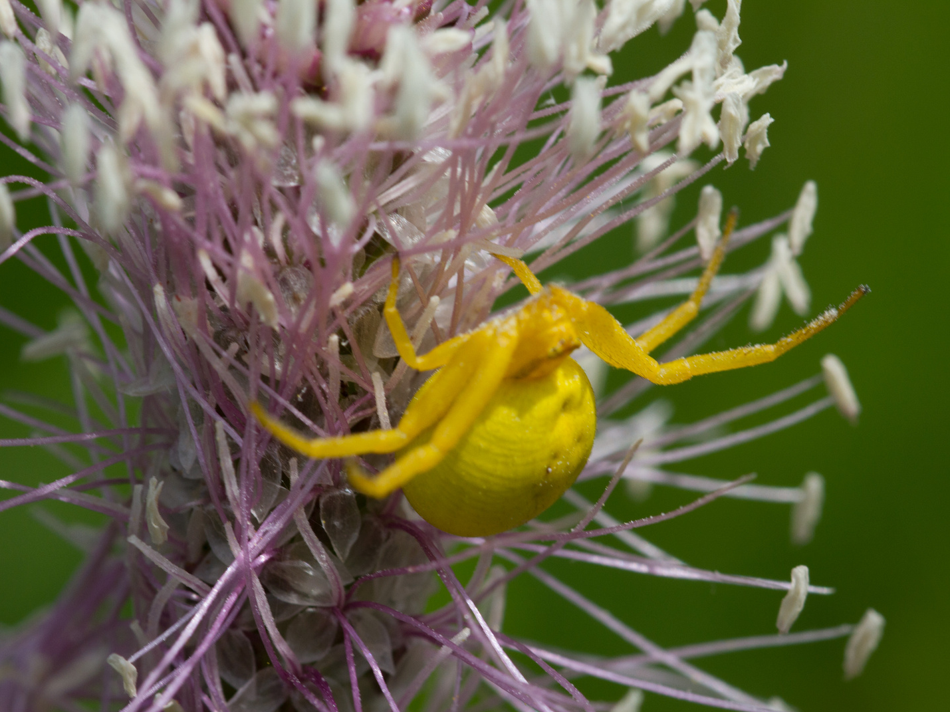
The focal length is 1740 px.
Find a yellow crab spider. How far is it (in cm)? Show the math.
Location: (514, 404)
Opposite edges: (308, 455), (863, 288)
Size in the image = sqrt((863 - 308)**2 + (455 - 288)**2) = 580 px
Actual size ~ 1.7 cm
Distance = focal length * actual size / size in the image = 1740 * 1.7 / 580 = 5.1 cm
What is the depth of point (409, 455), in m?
0.050
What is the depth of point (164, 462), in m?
0.057
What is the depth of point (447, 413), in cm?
5.1
